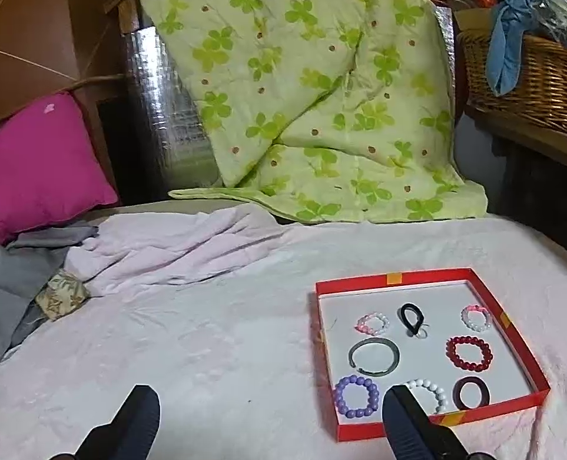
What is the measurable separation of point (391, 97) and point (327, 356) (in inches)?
33.82

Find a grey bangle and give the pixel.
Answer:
[375,356]

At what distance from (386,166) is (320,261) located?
42.2 centimetres

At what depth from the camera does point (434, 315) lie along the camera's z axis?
481mm

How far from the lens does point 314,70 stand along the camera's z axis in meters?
0.940

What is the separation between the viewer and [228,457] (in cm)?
31.8

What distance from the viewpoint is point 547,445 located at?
10.37 inches

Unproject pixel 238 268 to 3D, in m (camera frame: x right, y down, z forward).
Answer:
(-0.088, 0.075, 0.704)

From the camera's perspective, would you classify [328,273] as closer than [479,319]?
No

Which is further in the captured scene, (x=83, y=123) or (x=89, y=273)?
(x=83, y=123)

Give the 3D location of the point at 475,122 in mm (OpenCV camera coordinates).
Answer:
(630, -383, 1045)

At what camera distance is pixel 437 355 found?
1.351 ft

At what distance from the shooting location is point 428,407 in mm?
342

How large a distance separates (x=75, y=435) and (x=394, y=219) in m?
0.756

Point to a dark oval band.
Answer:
[472,392]

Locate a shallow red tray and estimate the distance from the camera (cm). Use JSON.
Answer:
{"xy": [517, 338], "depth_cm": 39.4}

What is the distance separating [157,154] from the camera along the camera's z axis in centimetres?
113.4

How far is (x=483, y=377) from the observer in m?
0.367

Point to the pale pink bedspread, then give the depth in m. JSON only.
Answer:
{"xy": [209, 351], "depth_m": 0.473}

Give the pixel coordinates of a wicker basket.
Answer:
[546, 80]

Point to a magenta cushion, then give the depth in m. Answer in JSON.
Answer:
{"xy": [32, 167], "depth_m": 0.719}

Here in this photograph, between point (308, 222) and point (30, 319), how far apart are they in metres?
0.644

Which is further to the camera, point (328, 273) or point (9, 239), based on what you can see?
point (9, 239)
